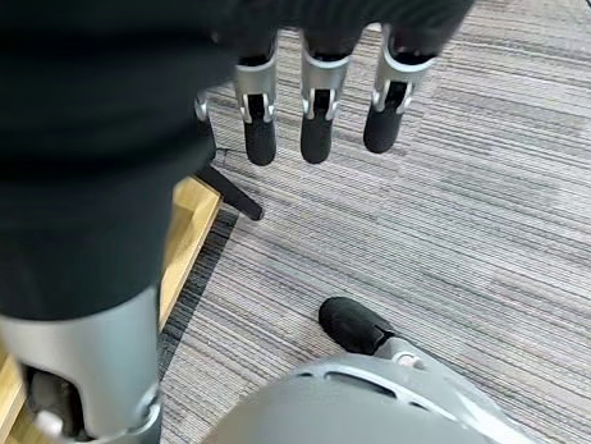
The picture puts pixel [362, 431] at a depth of 88 mm.
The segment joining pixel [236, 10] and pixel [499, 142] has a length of 651 mm.
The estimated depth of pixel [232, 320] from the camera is 639 mm.
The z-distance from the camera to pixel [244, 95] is 139 mm.
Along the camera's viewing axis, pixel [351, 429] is 88 mm out.
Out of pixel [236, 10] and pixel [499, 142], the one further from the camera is pixel [499, 142].
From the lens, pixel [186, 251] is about 577 mm away.
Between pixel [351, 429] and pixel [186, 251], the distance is 518 mm.
